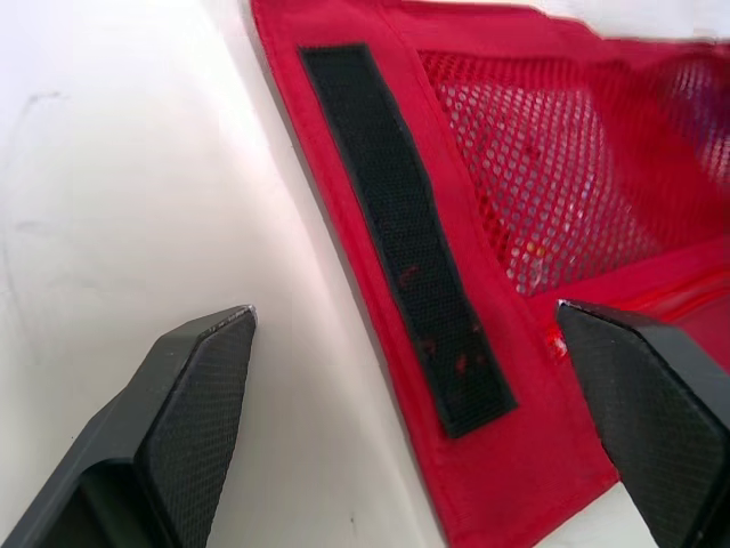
Point [159, 107] and the velcro strip located at [398, 228]: distance?

6.6 centimetres

Which lies at a shorter distance from the camera: point [460, 525] or point [500, 226]?

point [460, 525]

Please determine how far apart point [261, 444] and point [260, 144] are.

7.2 centimetres

Length of the straight line joining point [460, 525] and point [500, 226]?

7.8 centimetres

